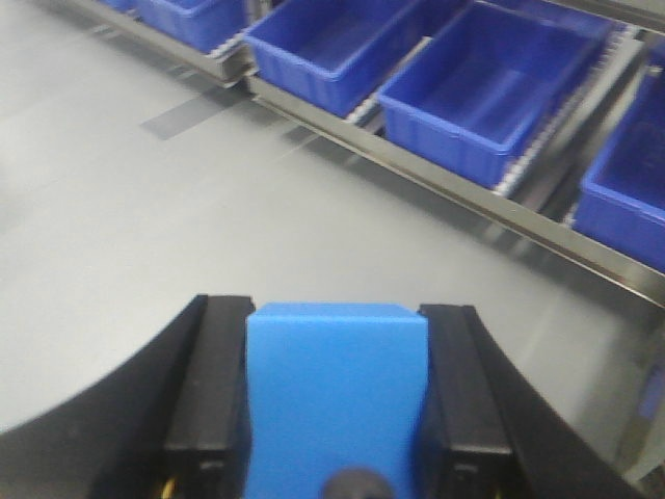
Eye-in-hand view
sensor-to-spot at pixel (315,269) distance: 1.38 meters
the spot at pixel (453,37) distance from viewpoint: 1.41 meters
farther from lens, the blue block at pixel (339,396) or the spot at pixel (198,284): the spot at pixel (198,284)
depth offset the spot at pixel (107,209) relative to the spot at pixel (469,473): 1.42 meters
